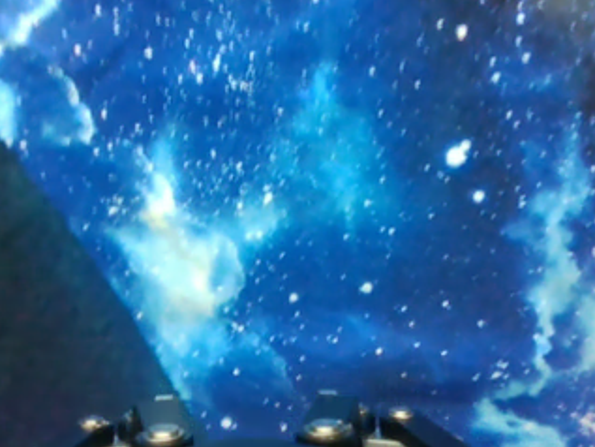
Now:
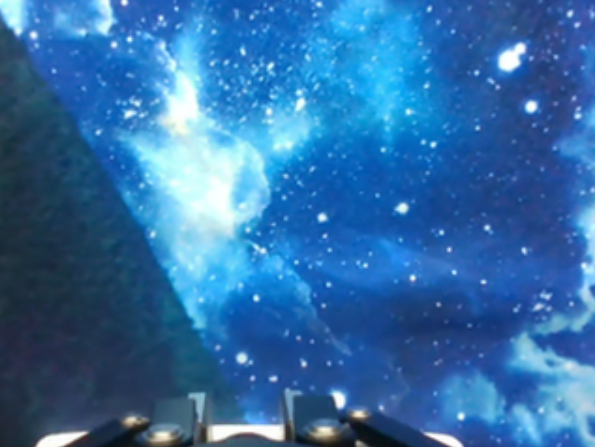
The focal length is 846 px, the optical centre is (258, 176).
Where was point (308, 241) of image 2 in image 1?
[282, 319]
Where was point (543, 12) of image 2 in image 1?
[484, 113]
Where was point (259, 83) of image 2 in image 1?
[230, 181]
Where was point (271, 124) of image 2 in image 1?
[242, 217]
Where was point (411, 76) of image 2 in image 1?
[368, 171]
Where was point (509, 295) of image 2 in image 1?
[469, 365]
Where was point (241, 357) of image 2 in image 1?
[225, 422]
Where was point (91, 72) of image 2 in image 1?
[76, 175]
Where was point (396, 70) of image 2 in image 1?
[354, 166]
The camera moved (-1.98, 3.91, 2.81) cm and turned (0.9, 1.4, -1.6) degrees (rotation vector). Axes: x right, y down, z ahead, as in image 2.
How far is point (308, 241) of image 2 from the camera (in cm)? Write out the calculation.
In image 1: (282, 319)
Lens distortion: small
Without the rotation = (282, 319) rotated by (-0.9, -1.4, 1.6) degrees = (257, 333)
Parallax in y = 333 − 241 = 92 px
Pixels from centre = 333 − 176 = 157 px
Depth = (focal length × move down − pixels from centre × move ahead) / parallax = (846 × 3.91 − 157 × 2.81) / 92 = (3307.86 − 441.17) / 92 = 2866.69 / 92 = 31.2 cm
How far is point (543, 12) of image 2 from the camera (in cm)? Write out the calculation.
In image 1: (484, 113)
Lens distortion: small
Without the rotation = (484, 113) rotated by (-0.9, -1.4, 1.6) degrees = (463, 133)
Parallax in y = 133 − 12 = 121 px
Pixels from centre = 133 − 176 = -43 px
Depth = (focal length × move down − pixels from centre × move ahead) / parallax = (846 × 3.91 − (-43) × 2.81) / 121 = (3307.86 − (-120.83)) / 121 = 3428.69 / 121 = 28.3 cm
